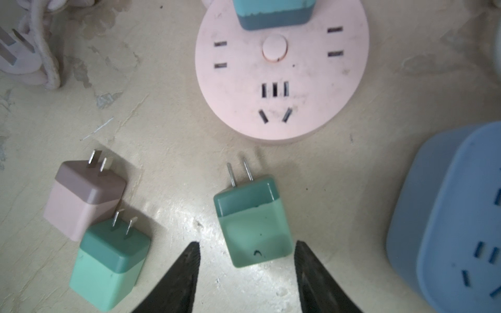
Down or up in the picture: which way must the round pink power strip go to end up at the teal plug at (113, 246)?
Answer:
down
Horizontal direction for moving the round pink power strip to the teal plug? (left/right)
Answer:
left
